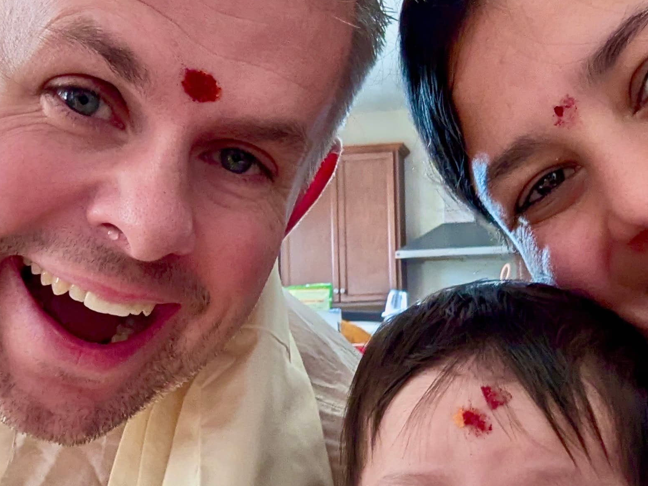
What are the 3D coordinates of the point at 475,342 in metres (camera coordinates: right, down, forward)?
(0.17, 0.11, 1.12)

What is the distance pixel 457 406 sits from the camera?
106 centimetres

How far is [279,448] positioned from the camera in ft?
4.23

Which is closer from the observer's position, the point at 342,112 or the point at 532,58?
the point at 532,58

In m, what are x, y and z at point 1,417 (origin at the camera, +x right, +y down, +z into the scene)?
(-0.39, 0.21, 1.19)

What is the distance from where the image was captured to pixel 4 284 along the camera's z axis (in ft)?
3.84

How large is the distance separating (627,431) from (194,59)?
2.05 feet

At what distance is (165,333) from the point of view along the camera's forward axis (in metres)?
1.21

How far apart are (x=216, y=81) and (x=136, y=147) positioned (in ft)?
0.38

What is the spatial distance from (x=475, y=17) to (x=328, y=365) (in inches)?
25.1

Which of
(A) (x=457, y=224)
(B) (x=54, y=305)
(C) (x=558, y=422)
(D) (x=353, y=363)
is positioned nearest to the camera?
(C) (x=558, y=422)

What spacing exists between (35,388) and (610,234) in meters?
0.68

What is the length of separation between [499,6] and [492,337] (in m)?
0.37

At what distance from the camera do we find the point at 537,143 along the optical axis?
43.8 inches

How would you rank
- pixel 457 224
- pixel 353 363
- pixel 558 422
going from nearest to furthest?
pixel 558 422 < pixel 353 363 < pixel 457 224

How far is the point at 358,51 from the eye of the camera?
4.45 feet

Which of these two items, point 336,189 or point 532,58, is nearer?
point 532,58

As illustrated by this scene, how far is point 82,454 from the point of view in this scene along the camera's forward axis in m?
1.33

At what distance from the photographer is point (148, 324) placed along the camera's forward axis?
4.01ft

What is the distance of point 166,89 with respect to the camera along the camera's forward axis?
1.13 metres

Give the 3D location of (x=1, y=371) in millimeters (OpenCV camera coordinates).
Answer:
(-379, 150, 1172)

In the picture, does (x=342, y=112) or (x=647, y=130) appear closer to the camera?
(x=647, y=130)

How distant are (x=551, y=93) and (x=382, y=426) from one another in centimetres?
40
